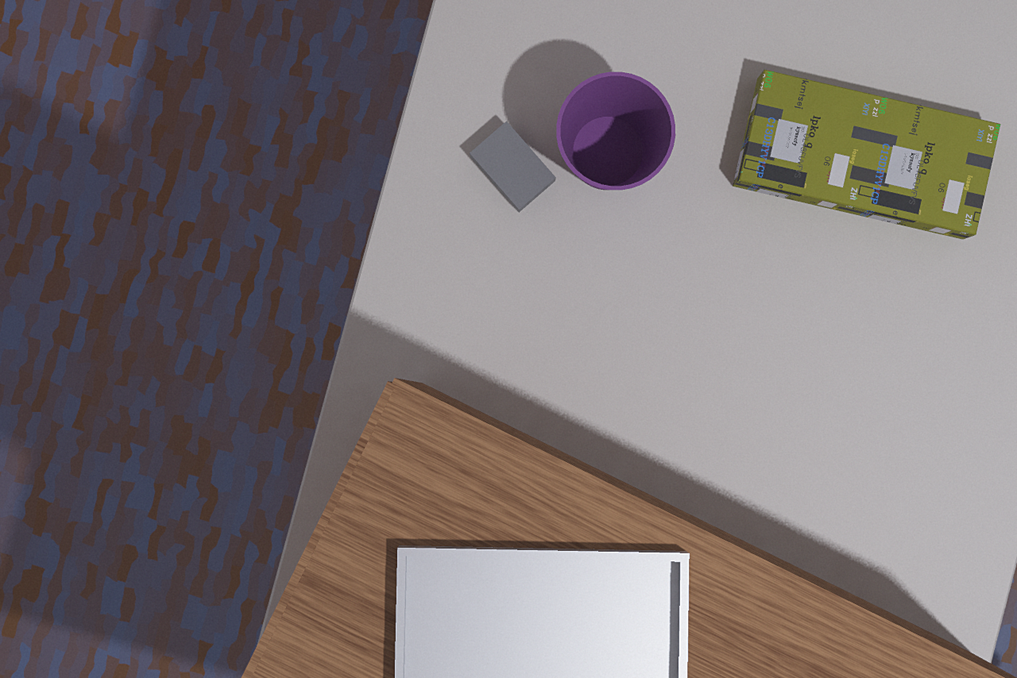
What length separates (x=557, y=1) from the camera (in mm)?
1300

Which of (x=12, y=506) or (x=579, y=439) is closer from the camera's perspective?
(x=579, y=439)

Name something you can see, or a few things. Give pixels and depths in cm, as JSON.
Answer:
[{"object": "block", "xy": [512, 167], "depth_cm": 127.4}]

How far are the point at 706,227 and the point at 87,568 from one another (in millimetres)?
1129

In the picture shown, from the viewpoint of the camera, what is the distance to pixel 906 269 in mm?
1293

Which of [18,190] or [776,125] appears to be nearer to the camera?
[776,125]

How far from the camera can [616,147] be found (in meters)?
1.292

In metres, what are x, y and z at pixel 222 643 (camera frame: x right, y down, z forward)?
(-0.363, 0.386, 2.101)

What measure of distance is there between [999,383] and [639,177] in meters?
0.329

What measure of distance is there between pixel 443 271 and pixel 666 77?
0.231 metres

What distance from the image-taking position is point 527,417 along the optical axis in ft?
4.228

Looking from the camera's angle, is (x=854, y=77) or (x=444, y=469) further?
(x=854, y=77)

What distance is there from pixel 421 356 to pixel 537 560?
13.68 inches

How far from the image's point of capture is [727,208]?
4.247 ft

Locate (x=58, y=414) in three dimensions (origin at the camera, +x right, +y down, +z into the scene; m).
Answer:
(-0.574, 0.096, 2.111)

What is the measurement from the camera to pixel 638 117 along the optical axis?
4.150 feet

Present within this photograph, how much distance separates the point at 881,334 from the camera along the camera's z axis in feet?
4.235

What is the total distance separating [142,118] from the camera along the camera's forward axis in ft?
6.971
